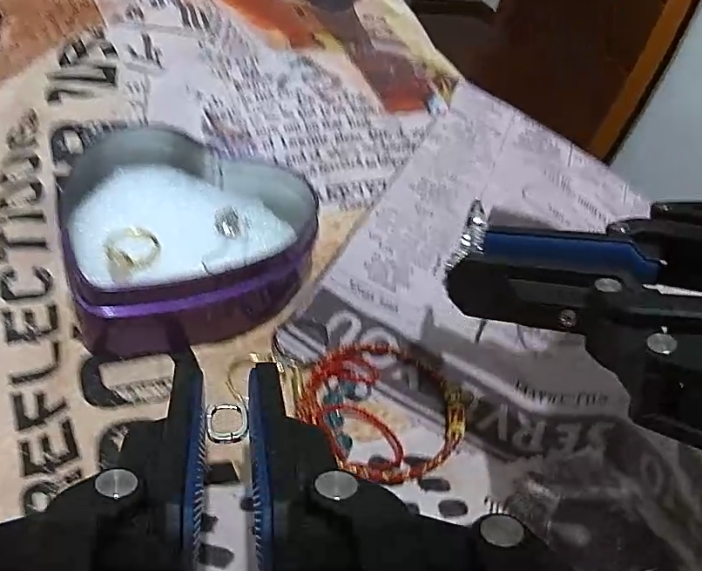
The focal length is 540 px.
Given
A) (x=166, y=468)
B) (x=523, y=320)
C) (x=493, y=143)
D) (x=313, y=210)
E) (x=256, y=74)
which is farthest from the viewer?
(x=493, y=143)

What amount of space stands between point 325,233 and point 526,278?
119mm

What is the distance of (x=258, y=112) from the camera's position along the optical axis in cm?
28.4

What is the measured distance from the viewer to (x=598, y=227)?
11.67 inches

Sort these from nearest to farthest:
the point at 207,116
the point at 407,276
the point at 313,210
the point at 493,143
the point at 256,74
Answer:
the point at 313,210, the point at 407,276, the point at 207,116, the point at 256,74, the point at 493,143

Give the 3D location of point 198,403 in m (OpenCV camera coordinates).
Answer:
(-0.030, 0.024, 0.103)

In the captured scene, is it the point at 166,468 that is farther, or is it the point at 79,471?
the point at 79,471

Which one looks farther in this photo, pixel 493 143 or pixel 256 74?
pixel 493 143

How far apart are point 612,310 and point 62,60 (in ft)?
1.168

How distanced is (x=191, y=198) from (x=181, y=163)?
2.3cm

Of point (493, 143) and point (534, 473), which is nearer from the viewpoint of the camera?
point (534, 473)

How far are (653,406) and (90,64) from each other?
1.069ft

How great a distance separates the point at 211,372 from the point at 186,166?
9.3 centimetres

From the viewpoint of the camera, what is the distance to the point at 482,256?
0.152 meters

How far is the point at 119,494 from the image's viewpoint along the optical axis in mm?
73

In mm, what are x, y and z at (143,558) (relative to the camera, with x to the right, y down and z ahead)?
(-28, 41, 67)

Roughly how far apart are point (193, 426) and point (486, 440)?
0.127m

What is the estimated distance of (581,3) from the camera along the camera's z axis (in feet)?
5.518

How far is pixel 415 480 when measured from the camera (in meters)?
0.167

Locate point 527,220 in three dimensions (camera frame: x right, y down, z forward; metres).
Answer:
(0.097, -0.033, 0.279)

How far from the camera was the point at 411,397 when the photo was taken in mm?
195

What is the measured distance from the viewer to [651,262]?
143 millimetres

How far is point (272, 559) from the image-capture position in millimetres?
71
